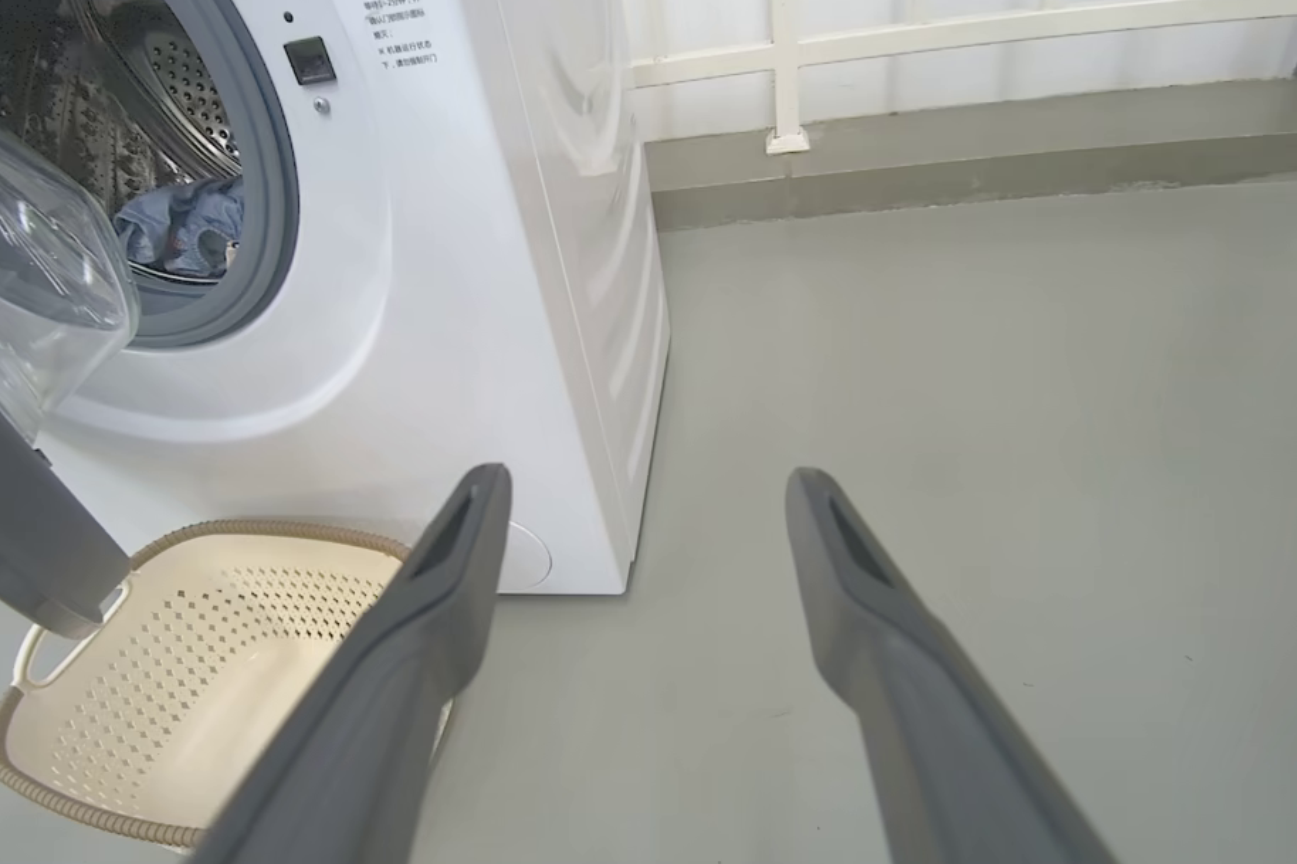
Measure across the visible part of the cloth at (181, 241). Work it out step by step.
Real size ≈ 7.0 cm
Opposite edges: (176, 185), (185, 276)
Apparent size = sqrt((185 - 176)^2 + (276 - 185)^2) = 91 px
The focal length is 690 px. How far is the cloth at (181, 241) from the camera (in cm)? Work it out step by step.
Depth = focal length * real size / apparent size = 690 * 7.0 / 91 = 53.1 cm
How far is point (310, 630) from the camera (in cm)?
59.8
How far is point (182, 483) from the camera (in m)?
0.557
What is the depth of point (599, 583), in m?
0.557
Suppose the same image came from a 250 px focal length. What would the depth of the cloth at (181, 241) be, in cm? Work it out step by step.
Depth = focal length * real size / apparent size = 250 * 7.0 / 91 = 19.2 cm
